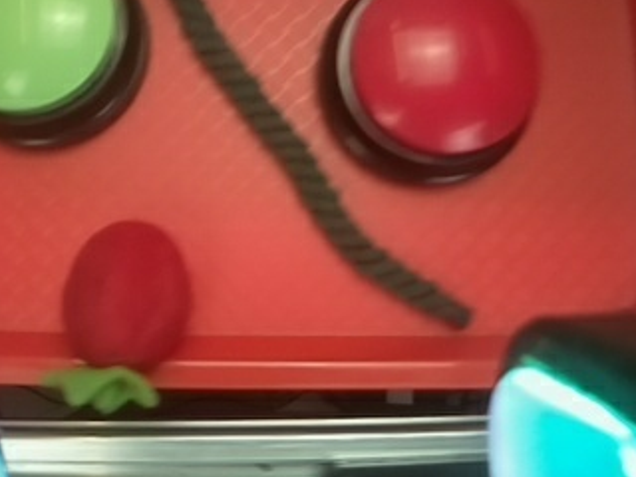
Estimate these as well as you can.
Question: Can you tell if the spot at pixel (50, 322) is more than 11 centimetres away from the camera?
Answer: Yes.

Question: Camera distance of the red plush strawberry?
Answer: 22.0 centimetres.

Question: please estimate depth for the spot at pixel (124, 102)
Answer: 24.8 centimetres.

